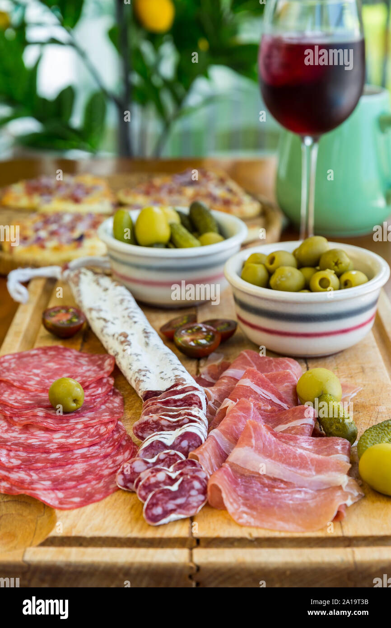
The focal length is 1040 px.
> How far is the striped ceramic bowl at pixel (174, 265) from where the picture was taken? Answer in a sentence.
The distance between the lens and the striped ceramic bowl at pixel (174, 265) is 89.8 centimeters.
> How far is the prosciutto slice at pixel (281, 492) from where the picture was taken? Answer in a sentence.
The distance between the lens and the prosciutto slice at pixel (281, 492) is 66.3 centimeters.
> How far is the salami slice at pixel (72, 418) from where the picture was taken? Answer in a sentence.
The distance between the lens and the salami slice at pixel (72, 418) is 74.3 centimeters.
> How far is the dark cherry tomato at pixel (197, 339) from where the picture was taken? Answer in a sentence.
The distance between the lens and the dark cherry tomato at pixel (197, 339) is 83.0 centimeters.
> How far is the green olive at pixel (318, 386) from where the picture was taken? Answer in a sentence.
The distance between the lens and the green olive at pixel (318, 386) is 73.7 centimeters.
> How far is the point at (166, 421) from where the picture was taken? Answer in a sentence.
The distance between the lens and the point at (166, 421) is 70.9 centimeters.
